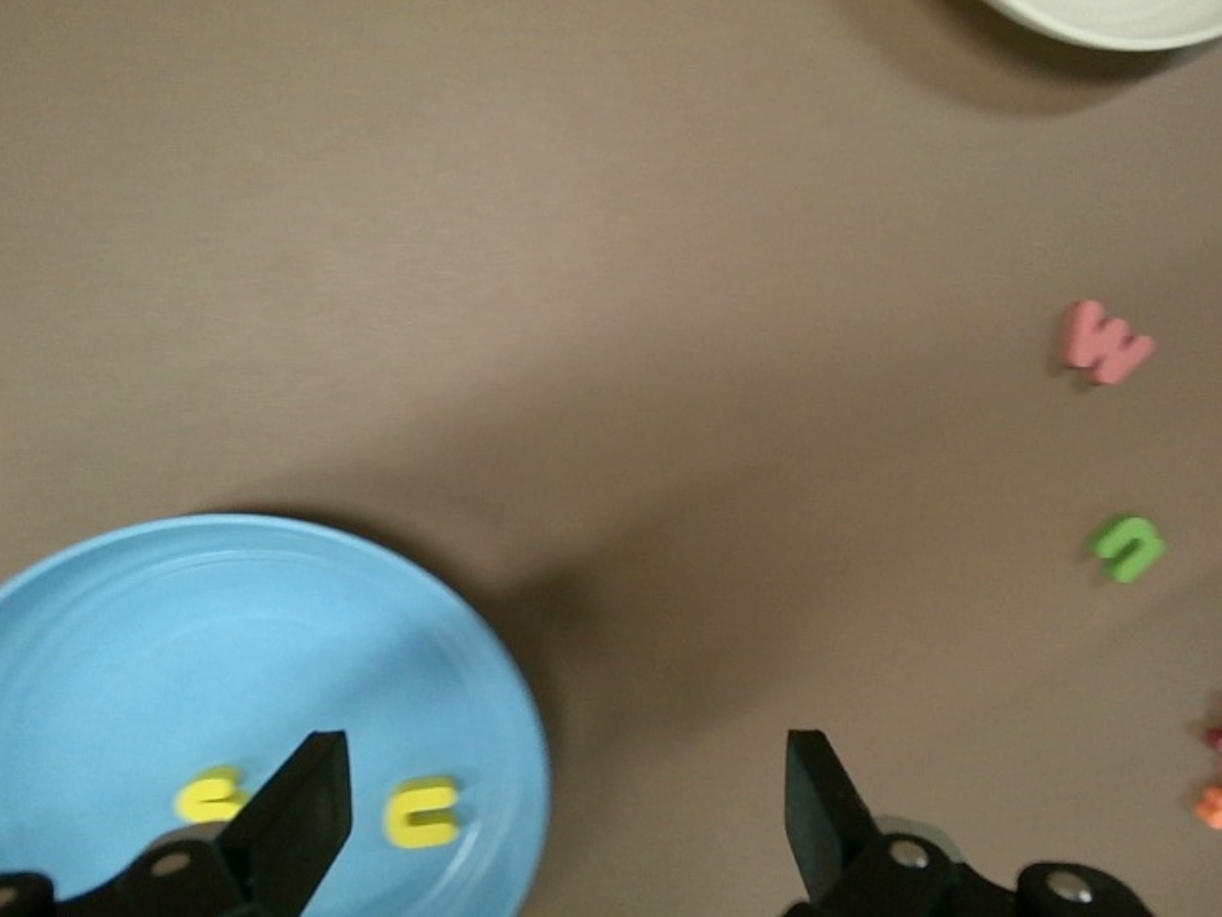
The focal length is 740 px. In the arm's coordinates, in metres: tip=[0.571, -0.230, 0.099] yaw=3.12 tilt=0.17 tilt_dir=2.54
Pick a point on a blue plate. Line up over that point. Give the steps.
Blue plate: at (115, 633)
Spot straight below the gripper: (545, 588)
Offset right in the picture ≈ -0.139 m
Offset up in the picture ≈ -0.001 m
Picture right, in the arm's axes = (cos(yaw), sin(yaw)) = (cos(3.12), sin(3.12)) = (-1.000, 0.022)
Picture up, in the arm's axes = (-sin(yaw), cos(yaw)) = (-0.022, -1.000)
Move = offset right · picture right + offset up · picture up = -0.139 · (-1.000, 0.022) + (-0.001) · (-0.022, -1.000) = (0.139, -0.002) m
Goal = tip + move = (0.571, -0.230) + (0.139, -0.002) = (0.710, -0.232) m
Length of the move = √(0.139² + (-0.002)²) = 0.139 m
Lined up before moving (within 0.02 m)? 0.139 ≥ 0.02, so no
